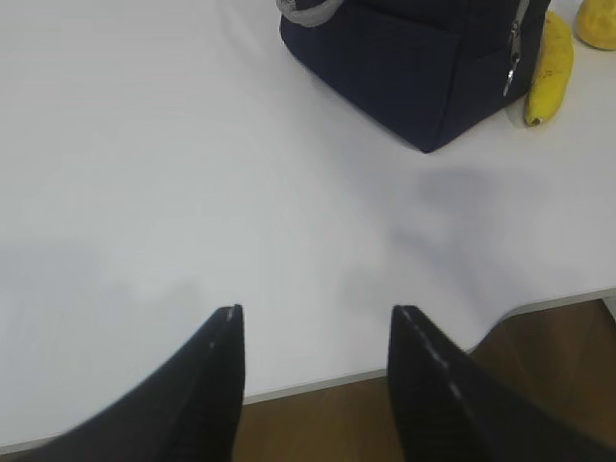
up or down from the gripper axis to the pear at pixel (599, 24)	up
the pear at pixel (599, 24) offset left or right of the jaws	right by 245 millimetres
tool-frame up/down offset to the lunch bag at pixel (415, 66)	up by 55 millimetres
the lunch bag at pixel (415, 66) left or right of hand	right
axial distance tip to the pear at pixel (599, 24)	342 millimetres
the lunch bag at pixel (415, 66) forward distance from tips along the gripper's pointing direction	224 millimetres
